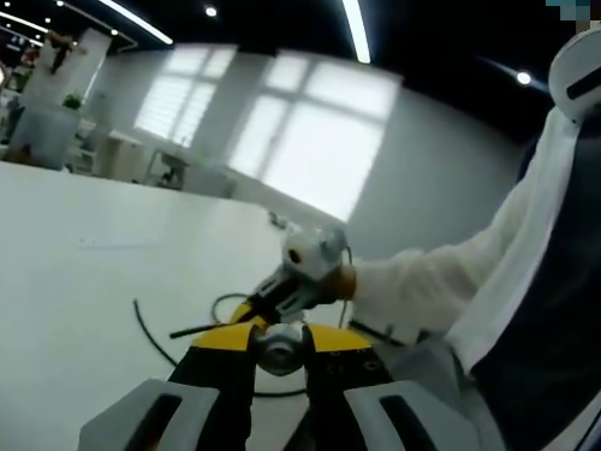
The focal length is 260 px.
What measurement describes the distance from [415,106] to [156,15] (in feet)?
13.272

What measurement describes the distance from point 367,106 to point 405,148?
611mm

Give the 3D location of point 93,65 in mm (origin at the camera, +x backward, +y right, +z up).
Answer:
(-2948, -3987, 3080)

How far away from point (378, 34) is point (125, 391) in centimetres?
302.6

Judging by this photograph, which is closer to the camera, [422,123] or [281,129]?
[422,123]

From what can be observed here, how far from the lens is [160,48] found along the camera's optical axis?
328.4cm

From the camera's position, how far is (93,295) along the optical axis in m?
0.335

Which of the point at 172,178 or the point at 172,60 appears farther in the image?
the point at 172,60

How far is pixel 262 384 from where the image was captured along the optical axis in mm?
372

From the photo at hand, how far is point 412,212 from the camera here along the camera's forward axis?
7.752 ft

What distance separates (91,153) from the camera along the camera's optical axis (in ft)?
6.133

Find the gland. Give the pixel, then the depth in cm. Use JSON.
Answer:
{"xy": [281, 349], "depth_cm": 10.0}

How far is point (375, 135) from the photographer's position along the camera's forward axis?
244.0 centimetres

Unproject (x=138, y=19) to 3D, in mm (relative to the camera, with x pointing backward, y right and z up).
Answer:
(-2204, -2292, 2977)

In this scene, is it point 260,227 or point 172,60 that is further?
point 172,60

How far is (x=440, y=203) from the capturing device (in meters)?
2.280

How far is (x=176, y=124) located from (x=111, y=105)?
219.8 cm

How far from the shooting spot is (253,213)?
1.845 m
